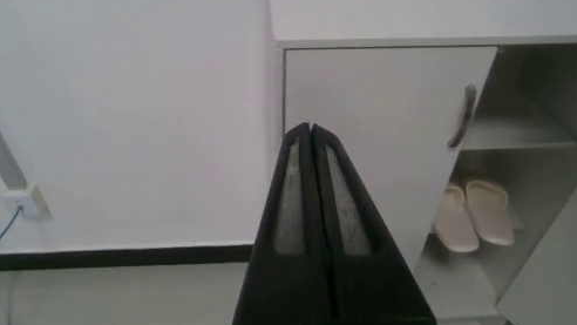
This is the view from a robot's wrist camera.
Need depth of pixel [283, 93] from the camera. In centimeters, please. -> That's 48.3cm.
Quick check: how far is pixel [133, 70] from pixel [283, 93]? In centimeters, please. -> 45.5cm
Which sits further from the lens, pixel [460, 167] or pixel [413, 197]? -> The more distant is pixel [460, 167].
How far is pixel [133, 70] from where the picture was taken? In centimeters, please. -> 79.1cm.
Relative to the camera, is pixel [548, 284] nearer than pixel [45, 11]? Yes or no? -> no
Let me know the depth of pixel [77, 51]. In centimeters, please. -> 75.4cm or so.
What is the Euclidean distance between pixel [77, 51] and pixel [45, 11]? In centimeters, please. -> approx 8.8cm
